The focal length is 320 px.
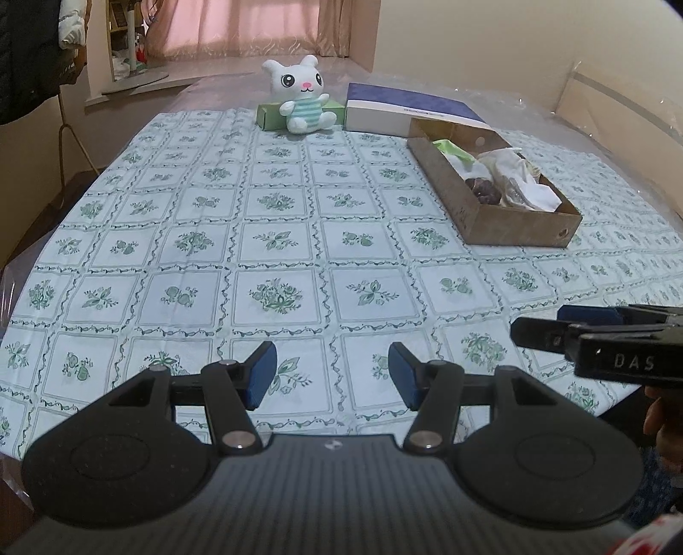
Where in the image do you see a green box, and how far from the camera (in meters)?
(268, 115), 0.617 meters

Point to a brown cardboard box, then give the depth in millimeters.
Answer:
[512,226], 393 millimeters

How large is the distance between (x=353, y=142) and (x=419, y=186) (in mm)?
197

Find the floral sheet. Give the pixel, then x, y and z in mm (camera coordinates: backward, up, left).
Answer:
(273,238), at (-379, 39, 73)

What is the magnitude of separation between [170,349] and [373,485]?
0.26 metres

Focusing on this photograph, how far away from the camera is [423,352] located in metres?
0.28

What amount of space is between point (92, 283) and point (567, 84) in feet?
7.58

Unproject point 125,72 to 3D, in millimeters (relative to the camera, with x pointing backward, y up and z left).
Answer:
(-1243, 1121, 1174)

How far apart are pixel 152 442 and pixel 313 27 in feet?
7.50

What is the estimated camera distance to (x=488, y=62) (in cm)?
127.2

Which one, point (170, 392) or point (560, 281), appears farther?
point (560, 281)

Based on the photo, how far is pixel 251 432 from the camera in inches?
2.41

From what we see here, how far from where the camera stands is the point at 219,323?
28.4 centimetres

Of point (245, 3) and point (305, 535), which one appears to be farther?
point (245, 3)

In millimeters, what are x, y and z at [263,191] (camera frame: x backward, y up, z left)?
(-453, 118, 104)

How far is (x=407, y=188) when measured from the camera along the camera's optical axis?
49.7 centimetres

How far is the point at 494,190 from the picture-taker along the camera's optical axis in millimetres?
442

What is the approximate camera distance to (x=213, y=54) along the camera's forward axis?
166.6 cm

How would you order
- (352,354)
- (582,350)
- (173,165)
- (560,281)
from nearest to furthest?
(582,350) → (352,354) → (560,281) → (173,165)

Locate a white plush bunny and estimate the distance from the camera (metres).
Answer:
[301, 100], 0.583 metres

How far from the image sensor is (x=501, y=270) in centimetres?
37.5
